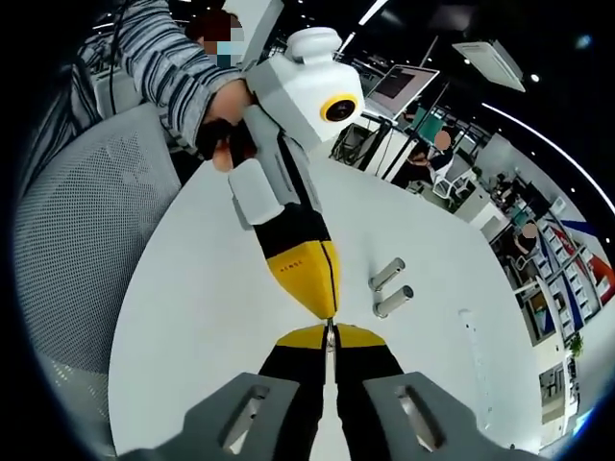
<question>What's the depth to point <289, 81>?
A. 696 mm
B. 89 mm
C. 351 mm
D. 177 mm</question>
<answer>B</answer>
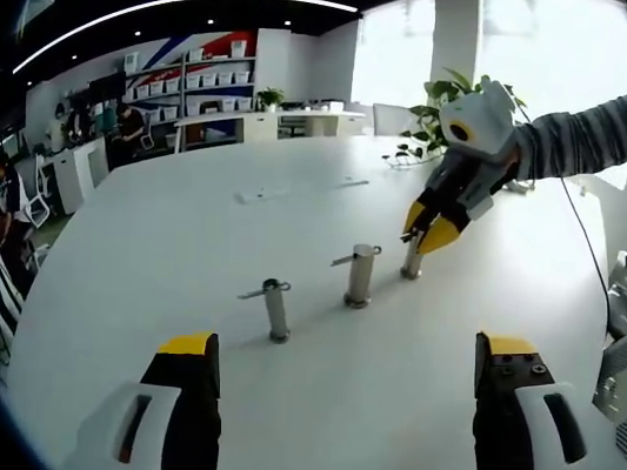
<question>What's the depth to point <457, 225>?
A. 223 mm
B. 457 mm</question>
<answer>A</answer>
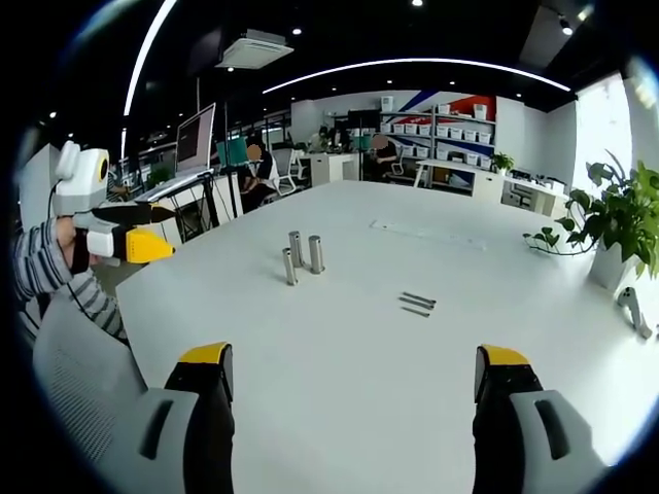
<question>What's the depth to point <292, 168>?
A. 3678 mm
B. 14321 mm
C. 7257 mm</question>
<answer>A</answer>
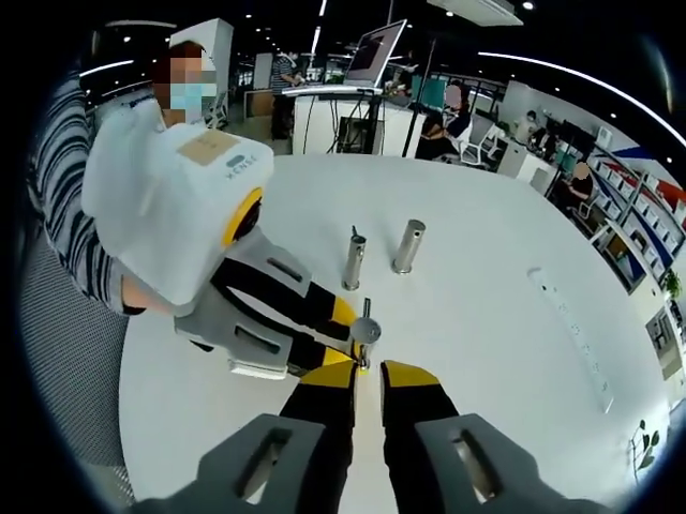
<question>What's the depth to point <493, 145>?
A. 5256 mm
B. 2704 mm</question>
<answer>B</answer>
